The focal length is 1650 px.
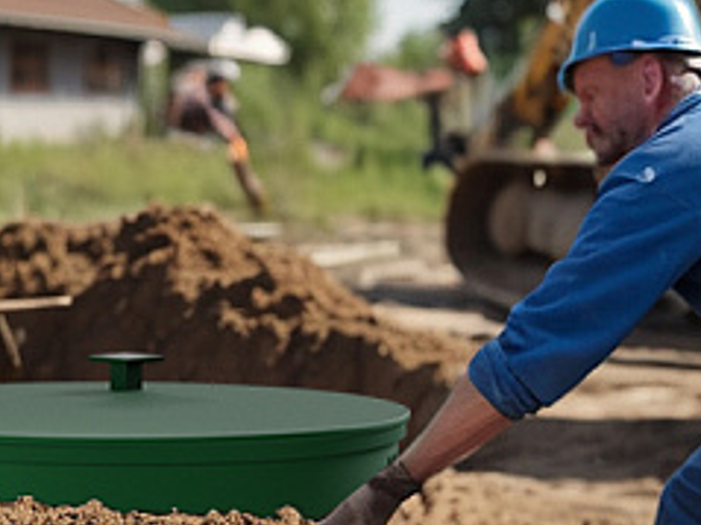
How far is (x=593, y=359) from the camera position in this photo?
303cm

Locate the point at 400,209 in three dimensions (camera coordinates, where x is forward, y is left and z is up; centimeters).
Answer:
(1899, -56, 60)

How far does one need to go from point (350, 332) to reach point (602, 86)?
2.24 m

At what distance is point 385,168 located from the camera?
908 inches

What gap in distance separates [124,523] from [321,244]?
11.9 m

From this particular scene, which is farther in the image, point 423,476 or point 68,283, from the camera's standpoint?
point 68,283

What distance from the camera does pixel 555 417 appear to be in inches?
273

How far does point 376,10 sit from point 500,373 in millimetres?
52860

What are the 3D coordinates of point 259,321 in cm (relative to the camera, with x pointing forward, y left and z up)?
(547, 30, -19)

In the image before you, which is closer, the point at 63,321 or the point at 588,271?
the point at 588,271

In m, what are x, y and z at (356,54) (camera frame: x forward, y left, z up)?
(54.27, -0.17, 6.79)

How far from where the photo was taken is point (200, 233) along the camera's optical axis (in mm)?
5927

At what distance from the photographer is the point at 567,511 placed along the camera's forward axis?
5177 millimetres

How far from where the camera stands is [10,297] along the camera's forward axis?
5.50 metres

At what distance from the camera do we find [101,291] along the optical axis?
18.2ft

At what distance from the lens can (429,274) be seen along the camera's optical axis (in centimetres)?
1295

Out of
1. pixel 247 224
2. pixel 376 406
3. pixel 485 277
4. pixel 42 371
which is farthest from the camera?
pixel 247 224

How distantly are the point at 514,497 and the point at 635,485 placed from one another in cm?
66

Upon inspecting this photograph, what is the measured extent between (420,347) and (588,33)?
247 cm

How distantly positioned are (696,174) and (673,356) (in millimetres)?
5674

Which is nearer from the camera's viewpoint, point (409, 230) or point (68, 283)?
point (68, 283)

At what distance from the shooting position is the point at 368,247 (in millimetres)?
14003

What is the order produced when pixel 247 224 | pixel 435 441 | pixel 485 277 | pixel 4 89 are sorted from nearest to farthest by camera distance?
1. pixel 435 441
2. pixel 485 277
3. pixel 247 224
4. pixel 4 89
